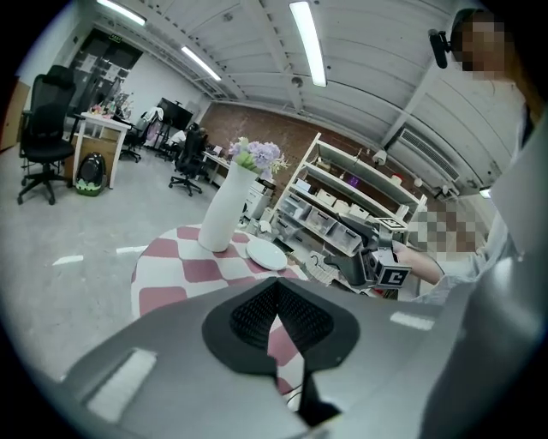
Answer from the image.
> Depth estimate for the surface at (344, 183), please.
Looks like 177.9 cm.
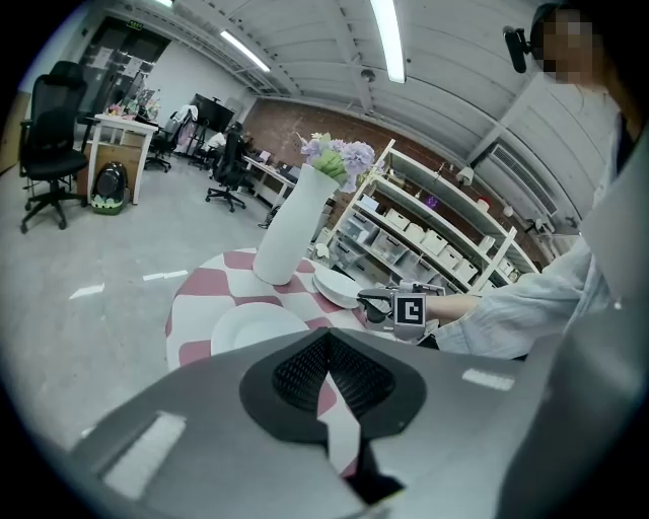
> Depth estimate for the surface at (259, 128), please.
Looks like 318.3 cm.
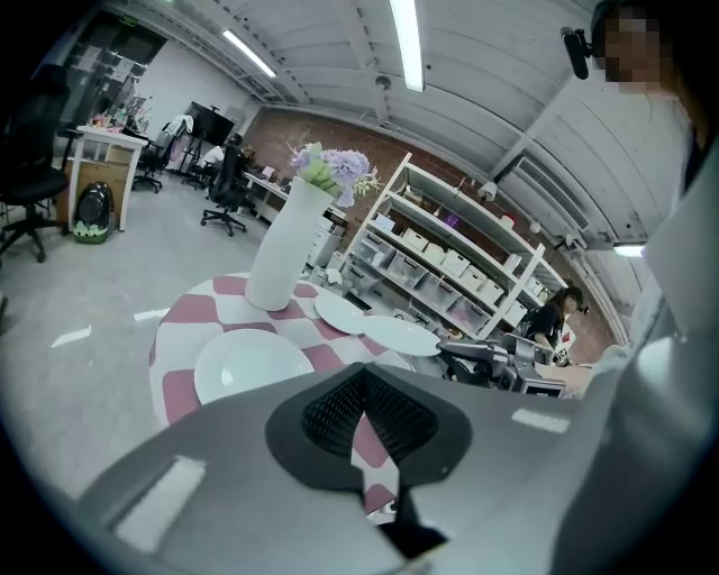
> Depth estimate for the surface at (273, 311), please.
Looks like 30.3 cm.
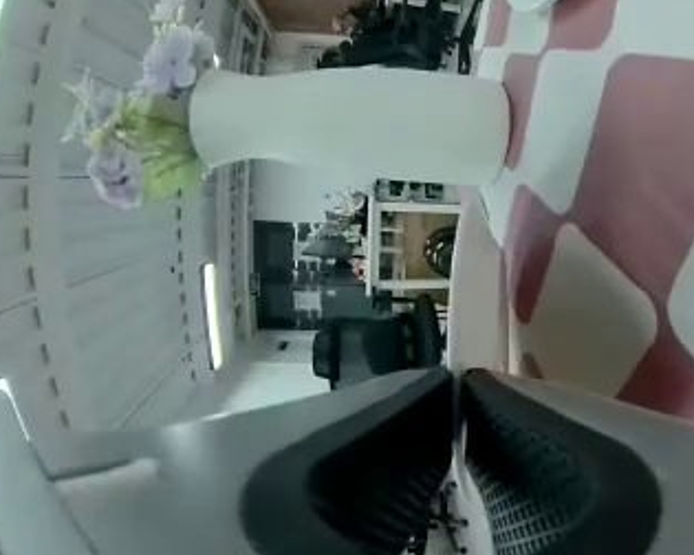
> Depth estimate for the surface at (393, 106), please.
Looks like 20.5 cm.
